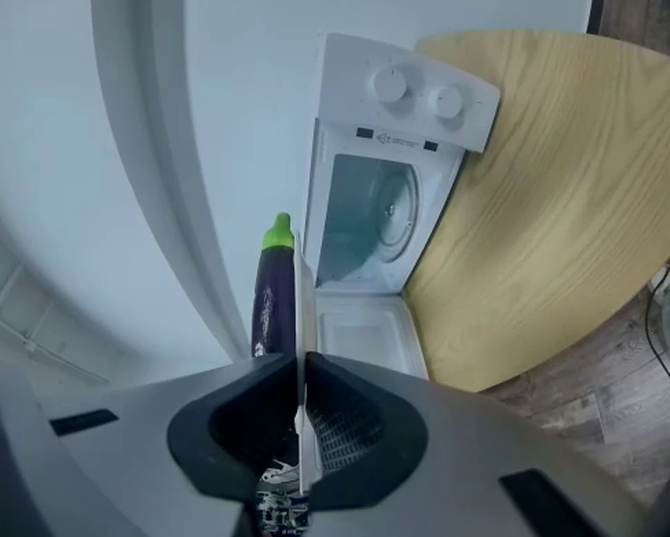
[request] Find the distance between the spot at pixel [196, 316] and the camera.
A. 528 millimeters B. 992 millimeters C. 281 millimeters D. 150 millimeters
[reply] B. 992 millimeters
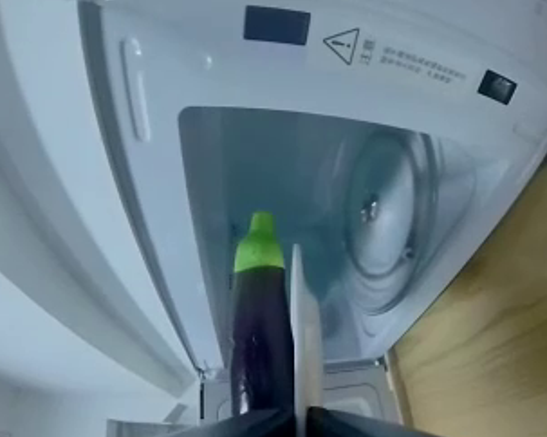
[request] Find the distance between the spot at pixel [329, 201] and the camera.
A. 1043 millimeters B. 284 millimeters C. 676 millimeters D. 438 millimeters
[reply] D. 438 millimeters
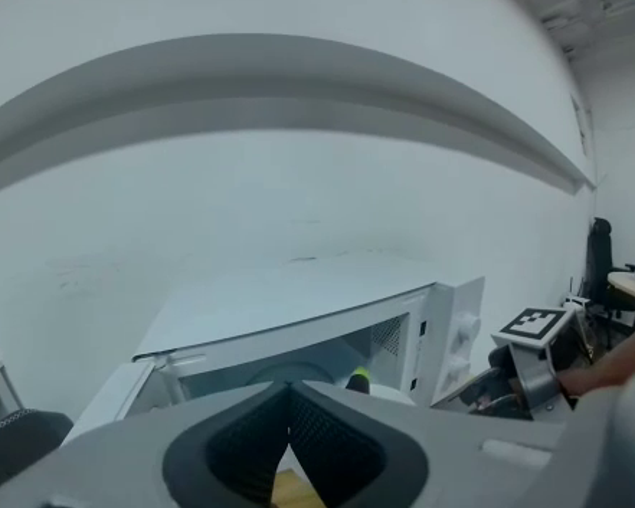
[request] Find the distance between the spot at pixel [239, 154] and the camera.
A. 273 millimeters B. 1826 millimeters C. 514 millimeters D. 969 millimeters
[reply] C. 514 millimeters
